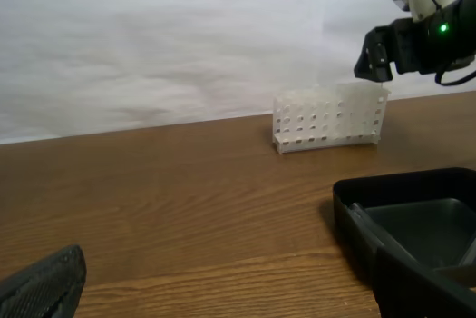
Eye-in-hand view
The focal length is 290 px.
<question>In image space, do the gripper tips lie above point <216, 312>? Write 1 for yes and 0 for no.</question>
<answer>1</answer>
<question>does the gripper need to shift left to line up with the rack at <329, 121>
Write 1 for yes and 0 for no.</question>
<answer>0</answer>
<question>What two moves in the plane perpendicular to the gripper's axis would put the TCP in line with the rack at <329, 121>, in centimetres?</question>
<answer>right by 16 cm, then down by 9 cm</answer>
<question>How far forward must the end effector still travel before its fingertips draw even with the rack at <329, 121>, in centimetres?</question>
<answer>about 39 cm</answer>
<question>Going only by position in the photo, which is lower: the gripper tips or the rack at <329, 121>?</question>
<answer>the gripper tips</answer>
